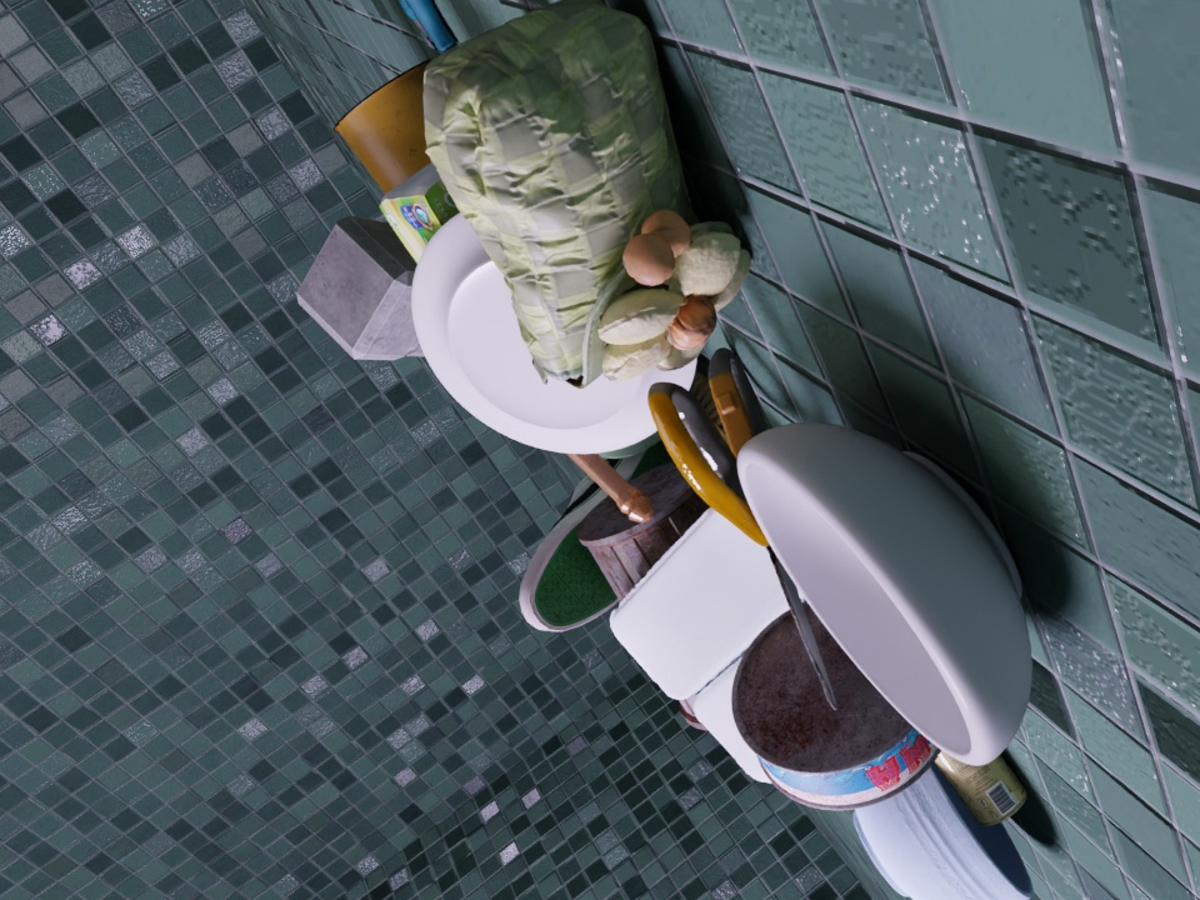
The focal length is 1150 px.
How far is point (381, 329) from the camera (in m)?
0.86
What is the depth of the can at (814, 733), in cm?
70.5
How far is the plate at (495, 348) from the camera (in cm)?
73.2
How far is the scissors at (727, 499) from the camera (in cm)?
63.7
